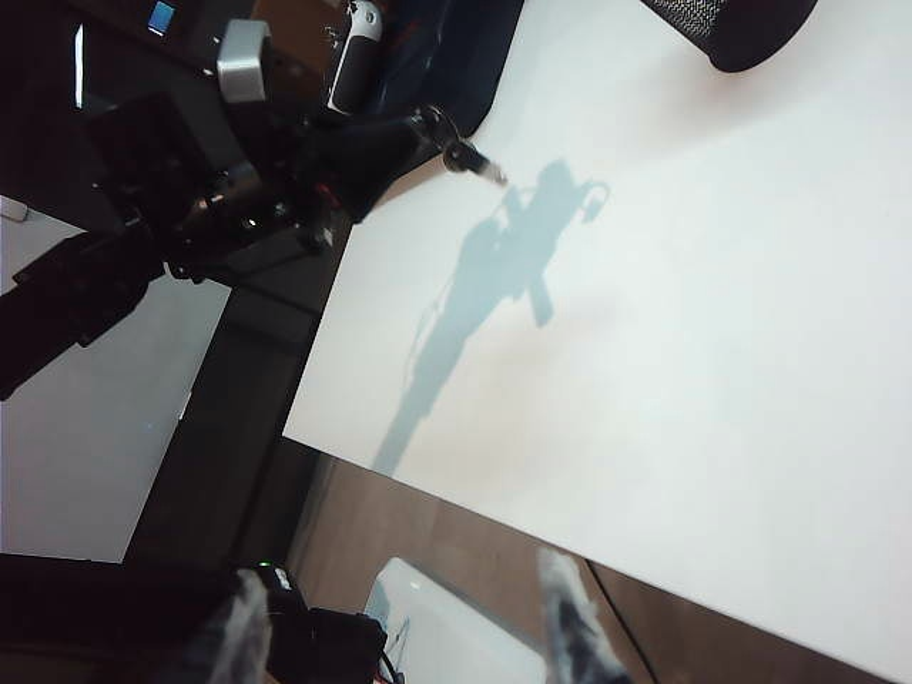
Query: Is the black basket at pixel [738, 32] located on the left relative to the gripper in this image?
Result: No.
Query: How far forward until the jaws are level with the black basket? I need it in cm.
Result: 39.6 cm.
